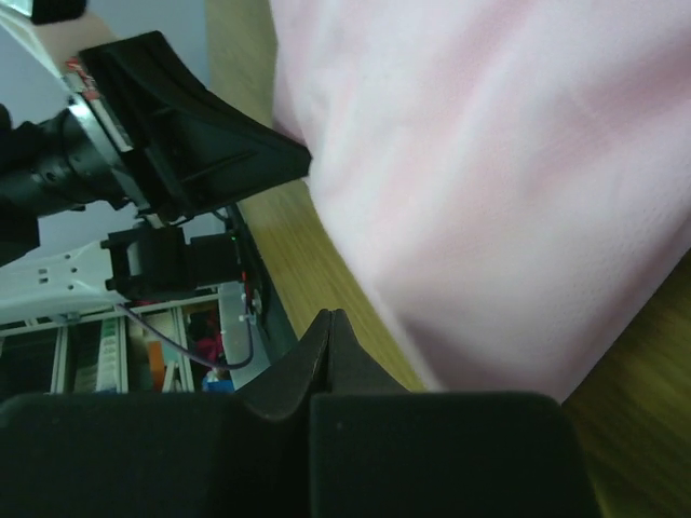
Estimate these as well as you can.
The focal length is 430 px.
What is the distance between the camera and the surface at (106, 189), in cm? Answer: around 25.9 cm
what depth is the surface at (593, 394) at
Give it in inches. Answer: around 4.3 in
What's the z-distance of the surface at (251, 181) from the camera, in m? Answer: around 0.255 m
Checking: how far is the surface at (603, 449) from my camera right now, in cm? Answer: around 10.8 cm
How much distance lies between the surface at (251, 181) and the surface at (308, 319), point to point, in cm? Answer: around 11.7 cm
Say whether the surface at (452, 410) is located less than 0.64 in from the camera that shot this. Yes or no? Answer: no
